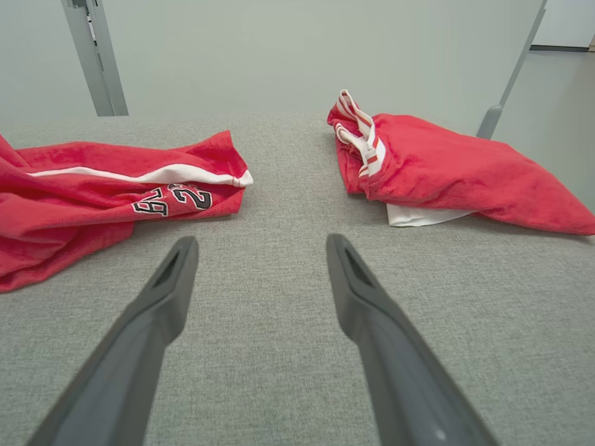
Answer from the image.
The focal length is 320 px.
- What's the camera depth reading for the spot at column 166, row 171?
A. 22.8 cm B. 8.6 cm C. 14.0 cm
- A
- how far between the spot at column 585, row 276 and the spot at column 287, row 106
A. 36.6 cm B. 66.5 cm
- B
- closest to cam between the spot at column 287, row 106 and the spot at column 493, row 250?
A. the spot at column 493, row 250 B. the spot at column 287, row 106
- A
